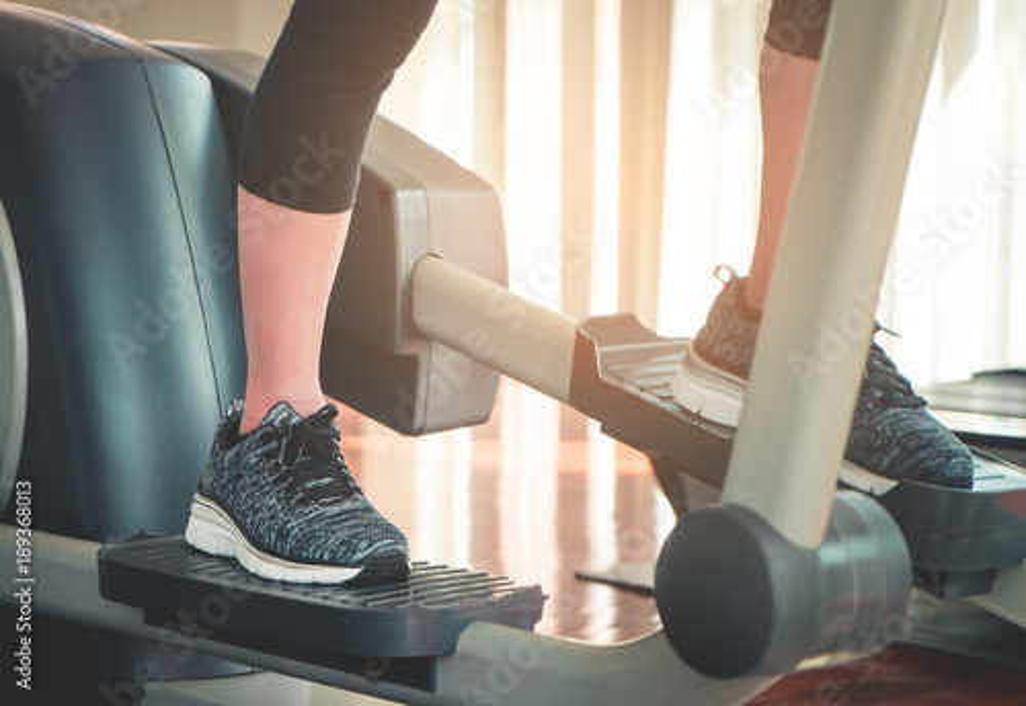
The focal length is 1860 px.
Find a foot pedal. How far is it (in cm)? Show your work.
Location: (312, 608)
Endpoints: (103, 583), (530, 629)
Size in the image = √((530 - 103)² + (629 - 583)²) = 429 px
Actual size ≈ 34.6 cm
Depth = focal length × actual size / size in the image = 1860 × 34.6 / 429 = 150.0 cm
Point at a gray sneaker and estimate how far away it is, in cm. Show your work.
Location: (873, 423)
Endpoints: (694, 341), (971, 473)
Size in the image = √((971 - 694)² + (473 - 341)²) = 307 px
Actual size ≈ 25.6 cm
Depth = focal length × actual size / size in the image = 1860 × 25.6 / 307 = 155.1 cm
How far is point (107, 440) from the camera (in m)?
1.765
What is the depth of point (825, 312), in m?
1.233
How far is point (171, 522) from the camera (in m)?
1.805
